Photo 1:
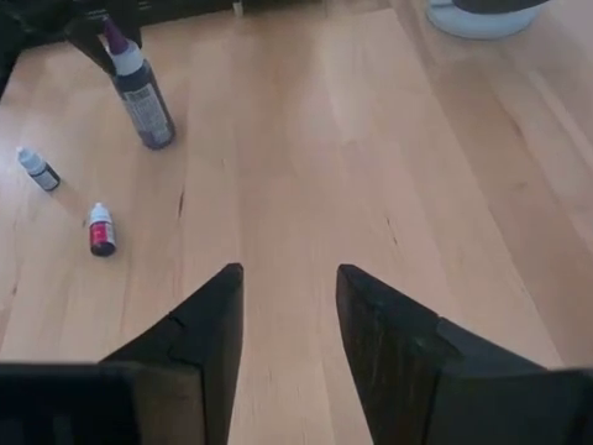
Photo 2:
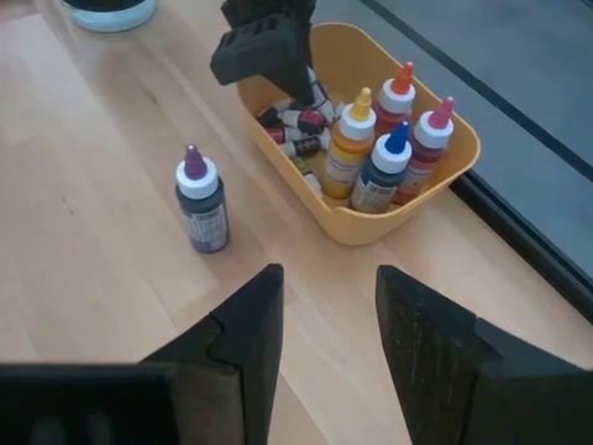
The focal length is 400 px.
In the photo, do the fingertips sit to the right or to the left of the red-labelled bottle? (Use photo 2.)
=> Left
